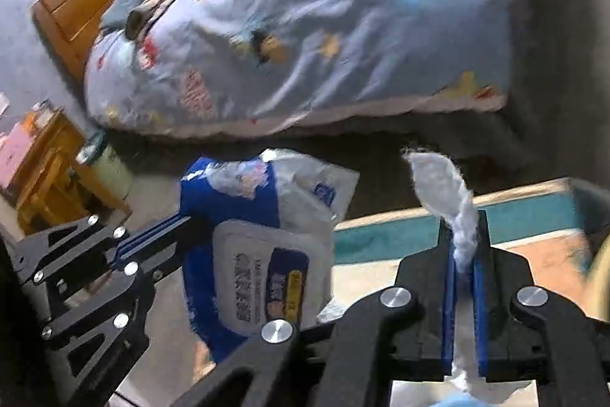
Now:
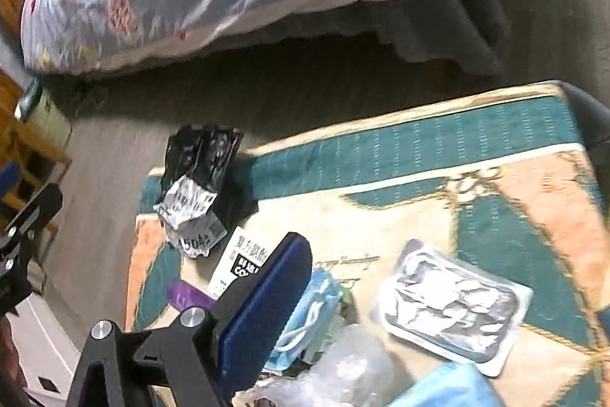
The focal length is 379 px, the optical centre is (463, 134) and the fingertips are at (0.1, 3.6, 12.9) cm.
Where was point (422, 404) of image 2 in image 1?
out of view
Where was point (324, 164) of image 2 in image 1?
[382, 240]
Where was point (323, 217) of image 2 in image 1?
[381, 281]
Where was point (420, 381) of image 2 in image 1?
[442, 403]
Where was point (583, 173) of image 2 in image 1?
[575, 253]
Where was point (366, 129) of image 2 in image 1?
[415, 216]
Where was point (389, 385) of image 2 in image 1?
[420, 402]
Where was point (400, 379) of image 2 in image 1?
[428, 400]
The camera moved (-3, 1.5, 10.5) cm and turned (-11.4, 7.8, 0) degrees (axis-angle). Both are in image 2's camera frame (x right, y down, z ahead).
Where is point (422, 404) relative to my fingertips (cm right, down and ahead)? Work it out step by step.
Match in image 1: out of view, so can't triangulate
Depth: about 19.2 cm
Right of the camera: about -2.5 cm
Down from the camera: about 16.9 cm
Offset = (right, down, depth) - fingertips = (-2.5, 16.9, 19.2) - (0.1, 3.6, 12.9) = (-2.6, 13.3, 6.3) cm
Between the fingers? no
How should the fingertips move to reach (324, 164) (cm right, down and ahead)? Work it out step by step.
Match in image 1: (382, 240)
Lens distortion: small
Without the rotation = (382, 240) rotated by (11.4, -7.8, 0) degrees = (330, 164)
Disparity in x = 330 - 324 = 6 px, too small to triangulate
Depth: about 33.4 cm
Right of the camera: about -12.8 cm
Down from the camera: about 2.8 cm
Offset = (right, down, depth) - fingertips = (-12.8, 2.8, 33.4) - (0.1, 3.6, 12.9) = (-12.9, -0.8, 20.5) cm
Between the fingers? no
